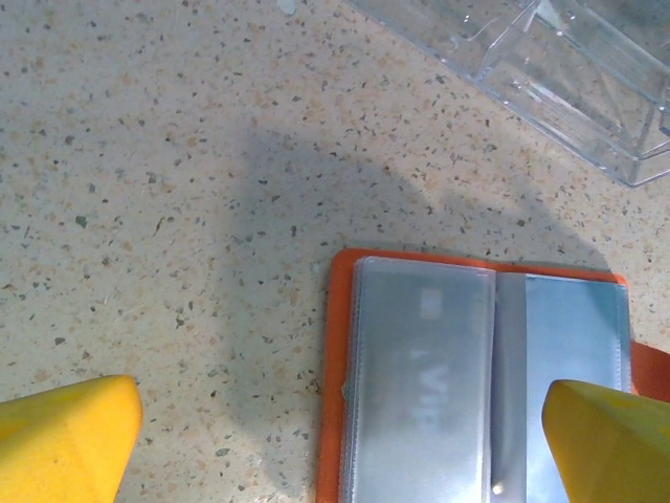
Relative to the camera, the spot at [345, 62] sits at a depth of 17.2 centimeters.
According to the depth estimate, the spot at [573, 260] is 19.0 centimeters from the camera.
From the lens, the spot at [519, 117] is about 19.2 centimeters away.
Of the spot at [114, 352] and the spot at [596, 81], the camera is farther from the spot at [596, 81].
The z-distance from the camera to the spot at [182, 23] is 15.5 centimeters.
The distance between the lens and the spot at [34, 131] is 13.8 centimeters.
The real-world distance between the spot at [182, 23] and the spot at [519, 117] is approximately 15.3 centimeters.
